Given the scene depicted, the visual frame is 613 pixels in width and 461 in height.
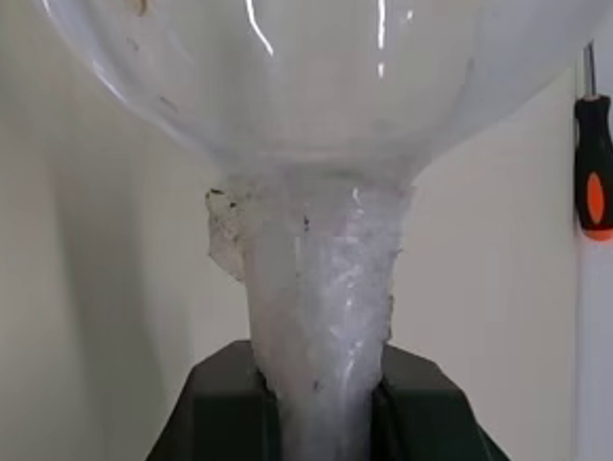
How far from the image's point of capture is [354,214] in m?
0.078

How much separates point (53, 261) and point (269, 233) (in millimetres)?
48

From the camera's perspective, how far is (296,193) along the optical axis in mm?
80

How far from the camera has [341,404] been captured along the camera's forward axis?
0.251 ft

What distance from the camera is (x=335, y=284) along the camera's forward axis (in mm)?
77

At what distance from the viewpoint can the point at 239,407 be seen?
0.245 ft

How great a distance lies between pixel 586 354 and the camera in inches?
24.21

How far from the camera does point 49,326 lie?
11.4 cm

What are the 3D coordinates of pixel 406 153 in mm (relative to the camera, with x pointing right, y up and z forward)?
(10, 8, 88)

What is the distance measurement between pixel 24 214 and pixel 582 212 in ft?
1.608

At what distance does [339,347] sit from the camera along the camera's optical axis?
0.252 feet

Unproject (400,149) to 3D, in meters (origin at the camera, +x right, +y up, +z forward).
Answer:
(0.009, 0.008, 0.088)

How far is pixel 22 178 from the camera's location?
0.109 metres

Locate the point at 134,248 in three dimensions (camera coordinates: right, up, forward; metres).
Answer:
(-0.027, -0.003, 0.127)
